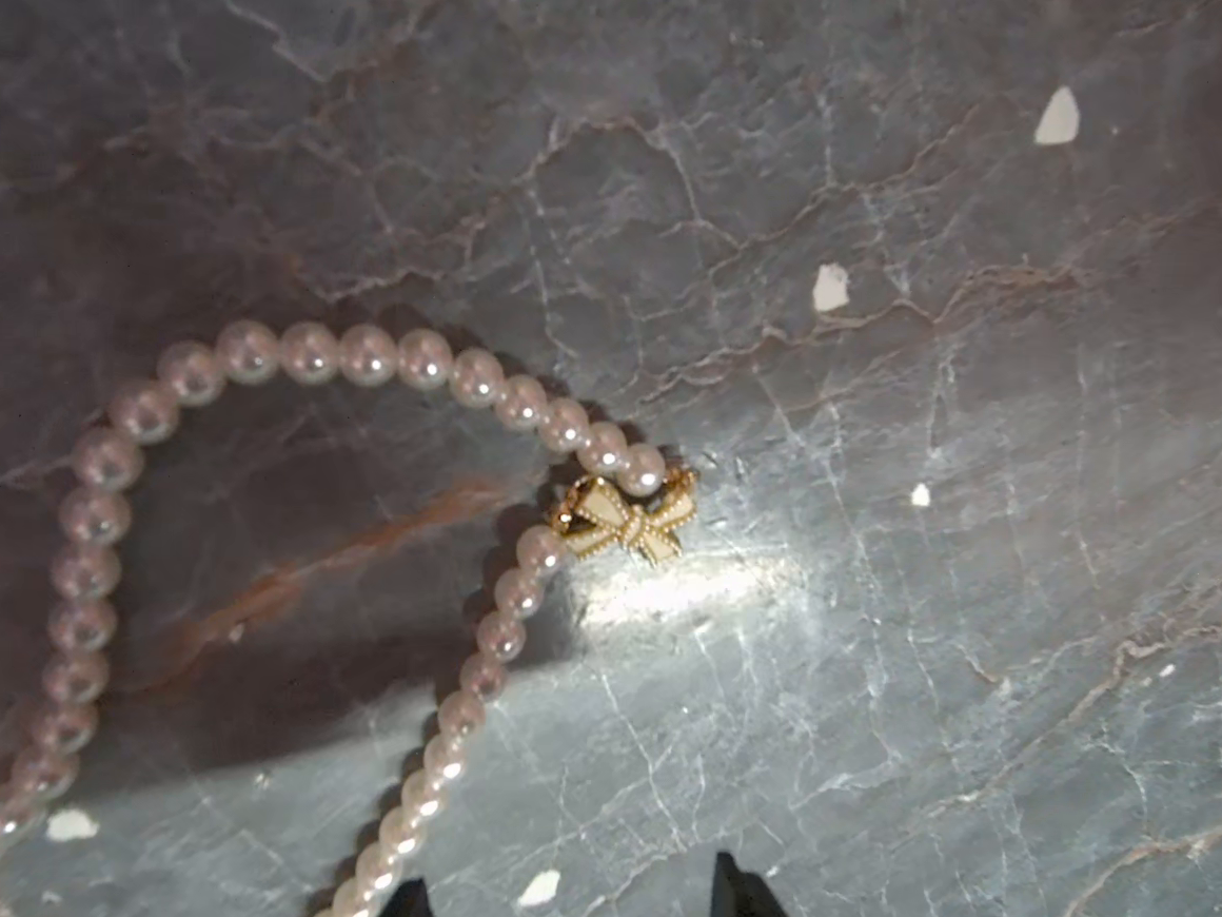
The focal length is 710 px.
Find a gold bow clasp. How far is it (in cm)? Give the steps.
Pixel: (597, 521)
Edges: (551, 516), (694, 516)
Apparent size = 694 - 551 = 143 px
Real size ≈ 2.3 cm
Distance from the camera = focal length * real size / apparent size = 710 * 2.3 / 143 = 11.4 cm
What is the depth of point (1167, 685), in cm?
17.6
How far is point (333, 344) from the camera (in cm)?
9.4
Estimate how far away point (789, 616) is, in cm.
13.5
